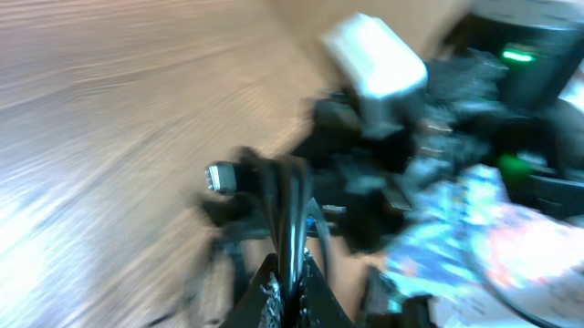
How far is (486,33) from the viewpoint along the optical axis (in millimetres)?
159

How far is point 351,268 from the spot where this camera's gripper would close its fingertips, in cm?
57.9

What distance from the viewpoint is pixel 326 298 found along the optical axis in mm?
65

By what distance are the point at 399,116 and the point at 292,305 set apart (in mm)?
90

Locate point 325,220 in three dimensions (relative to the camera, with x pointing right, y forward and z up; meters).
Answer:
(0.020, 0.183, -0.034)

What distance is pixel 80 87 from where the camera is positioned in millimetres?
392

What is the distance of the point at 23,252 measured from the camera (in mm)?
284

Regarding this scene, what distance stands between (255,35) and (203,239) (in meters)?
0.555

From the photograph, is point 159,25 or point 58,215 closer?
point 58,215

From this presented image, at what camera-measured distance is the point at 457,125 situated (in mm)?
186

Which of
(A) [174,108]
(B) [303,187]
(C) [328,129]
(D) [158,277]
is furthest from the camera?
(A) [174,108]

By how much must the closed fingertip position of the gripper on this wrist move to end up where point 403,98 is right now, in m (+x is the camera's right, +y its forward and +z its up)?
(0.047, 0.027, 0.061)

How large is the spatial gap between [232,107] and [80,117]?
0.864 feet

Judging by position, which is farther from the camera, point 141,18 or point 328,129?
point 141,18

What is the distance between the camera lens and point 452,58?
17.5cm

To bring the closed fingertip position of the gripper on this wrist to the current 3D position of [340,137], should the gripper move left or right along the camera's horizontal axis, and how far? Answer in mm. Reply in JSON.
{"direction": "right", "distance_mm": 28}

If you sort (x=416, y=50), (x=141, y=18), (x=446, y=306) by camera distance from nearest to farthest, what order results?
(x=446, y=306)
(x=141, y=18)
(x=416, y=50)

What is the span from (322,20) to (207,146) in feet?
1.858

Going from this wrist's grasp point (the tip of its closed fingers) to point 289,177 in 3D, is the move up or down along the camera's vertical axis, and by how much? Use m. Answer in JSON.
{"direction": "up", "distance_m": 0.030}

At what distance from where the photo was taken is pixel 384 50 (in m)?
0.124

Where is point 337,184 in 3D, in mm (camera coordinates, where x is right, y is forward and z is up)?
(24, 162, -11)

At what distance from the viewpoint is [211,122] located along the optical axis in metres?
0.528

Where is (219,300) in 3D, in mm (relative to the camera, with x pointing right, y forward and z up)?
(-100, 399, -184)

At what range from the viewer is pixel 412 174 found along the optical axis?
0.596 feet

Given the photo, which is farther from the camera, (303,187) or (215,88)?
(215,88)

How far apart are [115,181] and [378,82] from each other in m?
0.365

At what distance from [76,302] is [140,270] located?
0.067m
